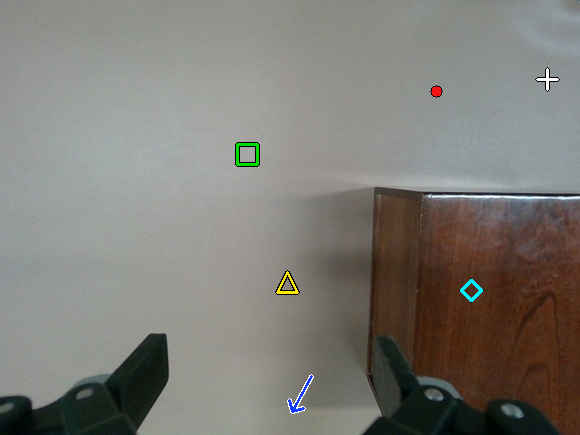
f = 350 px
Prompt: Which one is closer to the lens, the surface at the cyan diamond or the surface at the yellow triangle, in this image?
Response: surface at the cyan diamond

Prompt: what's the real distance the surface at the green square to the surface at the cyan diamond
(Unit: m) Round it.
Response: 0.39

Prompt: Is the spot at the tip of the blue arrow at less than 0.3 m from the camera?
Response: nope

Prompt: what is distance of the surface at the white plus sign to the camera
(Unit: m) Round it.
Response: 0.58

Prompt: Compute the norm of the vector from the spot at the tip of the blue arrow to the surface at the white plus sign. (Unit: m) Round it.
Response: 0.73

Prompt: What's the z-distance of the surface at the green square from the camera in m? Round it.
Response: 0.59

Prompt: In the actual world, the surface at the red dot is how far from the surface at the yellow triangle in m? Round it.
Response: 0.41

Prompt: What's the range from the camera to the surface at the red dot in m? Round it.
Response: 0.58

